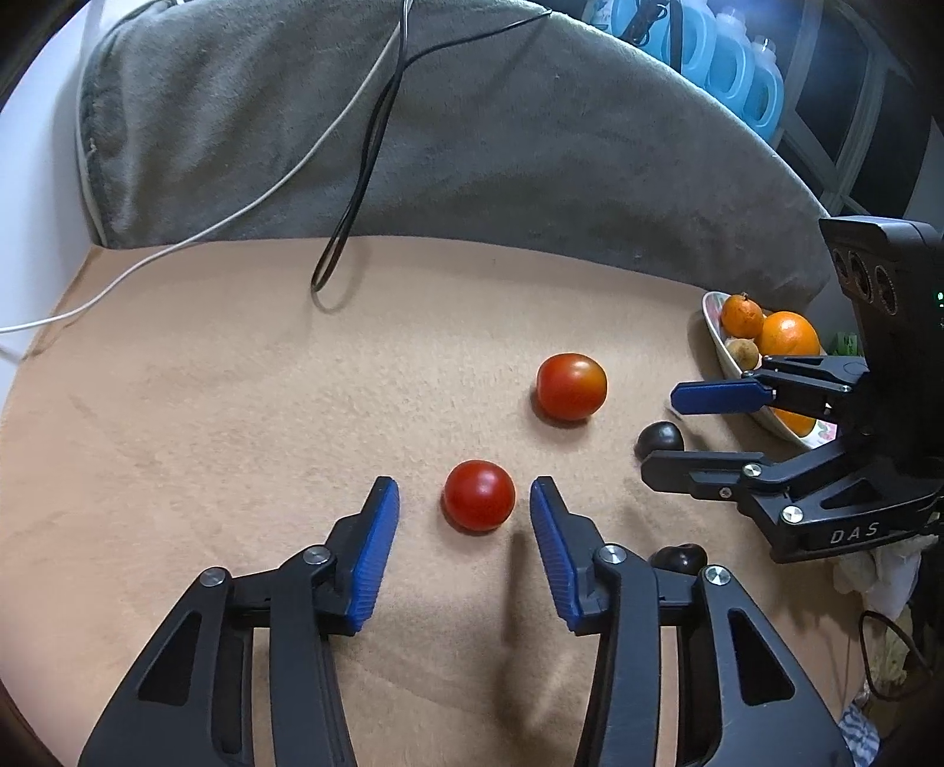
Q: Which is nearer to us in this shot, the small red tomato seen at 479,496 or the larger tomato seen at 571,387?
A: the small red tomato
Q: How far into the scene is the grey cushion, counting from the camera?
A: 7.8in
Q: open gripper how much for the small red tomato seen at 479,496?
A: 1.0in
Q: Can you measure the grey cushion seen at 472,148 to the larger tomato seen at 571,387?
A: 6.6in
